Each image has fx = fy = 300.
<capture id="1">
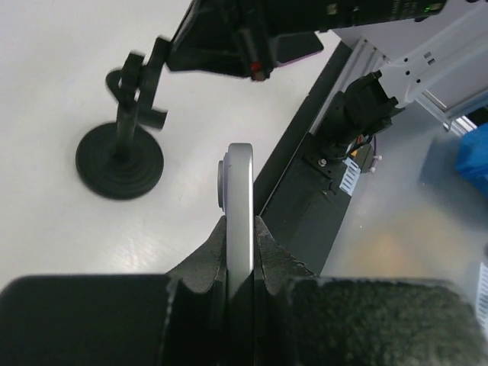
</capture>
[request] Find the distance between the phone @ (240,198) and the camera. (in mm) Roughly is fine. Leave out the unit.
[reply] 98
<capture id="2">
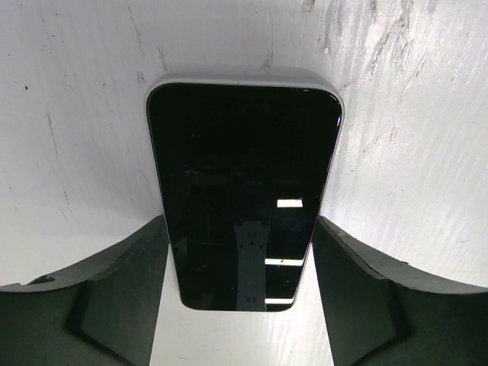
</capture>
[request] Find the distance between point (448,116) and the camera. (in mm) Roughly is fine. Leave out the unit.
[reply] 116
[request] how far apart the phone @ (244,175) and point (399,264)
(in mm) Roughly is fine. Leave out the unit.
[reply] 64
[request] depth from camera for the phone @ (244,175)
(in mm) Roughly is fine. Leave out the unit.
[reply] 123
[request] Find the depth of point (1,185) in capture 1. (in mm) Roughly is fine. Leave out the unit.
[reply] 351
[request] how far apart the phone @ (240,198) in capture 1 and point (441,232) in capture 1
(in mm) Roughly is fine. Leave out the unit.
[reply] 668
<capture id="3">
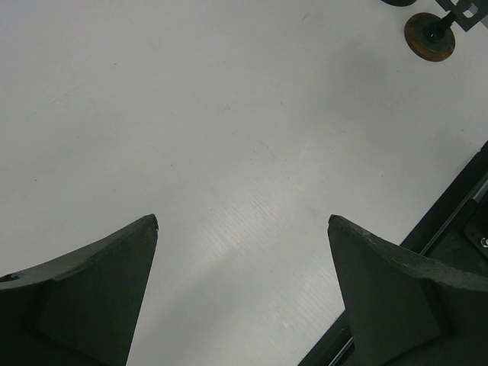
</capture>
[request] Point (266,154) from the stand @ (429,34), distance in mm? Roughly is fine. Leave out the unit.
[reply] 363
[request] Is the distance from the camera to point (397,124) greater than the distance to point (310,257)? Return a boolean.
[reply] true
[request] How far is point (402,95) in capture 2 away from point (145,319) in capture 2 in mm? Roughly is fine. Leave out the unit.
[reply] 126
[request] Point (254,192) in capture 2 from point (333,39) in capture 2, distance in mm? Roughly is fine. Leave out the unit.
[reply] 64
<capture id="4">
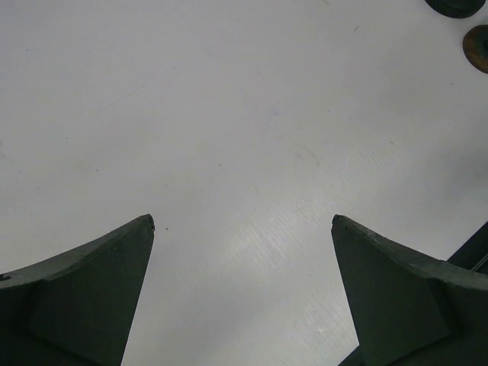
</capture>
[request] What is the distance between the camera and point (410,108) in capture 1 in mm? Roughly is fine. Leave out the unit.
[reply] 702
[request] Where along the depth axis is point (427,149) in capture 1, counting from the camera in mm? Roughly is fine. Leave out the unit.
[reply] 683
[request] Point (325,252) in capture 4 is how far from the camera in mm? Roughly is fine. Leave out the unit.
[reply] 389
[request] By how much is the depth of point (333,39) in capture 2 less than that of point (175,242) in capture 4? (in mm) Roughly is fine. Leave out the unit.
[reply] 277
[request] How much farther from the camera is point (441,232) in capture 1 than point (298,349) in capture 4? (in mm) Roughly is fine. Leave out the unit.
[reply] 259
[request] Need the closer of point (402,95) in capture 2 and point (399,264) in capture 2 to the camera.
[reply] point (399,264) in capture 2
